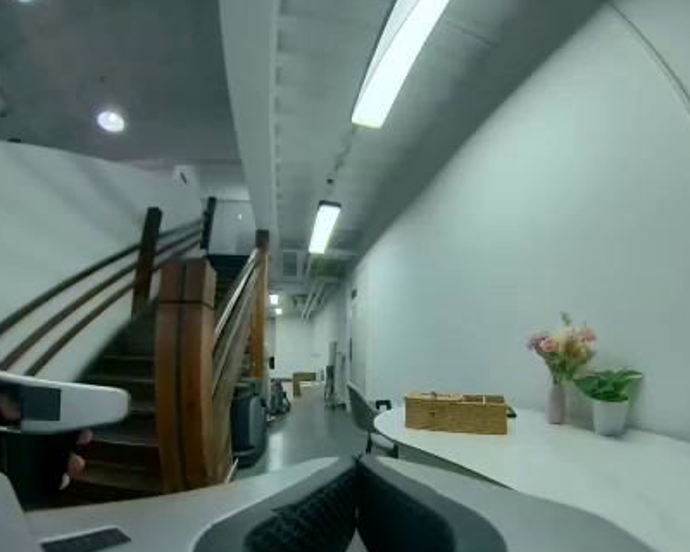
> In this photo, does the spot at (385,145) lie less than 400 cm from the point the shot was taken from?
yes
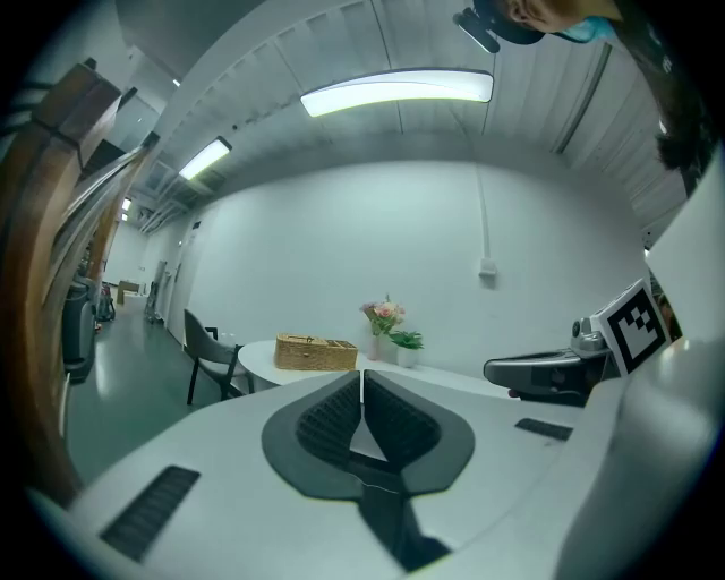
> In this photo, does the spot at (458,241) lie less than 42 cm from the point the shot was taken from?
no
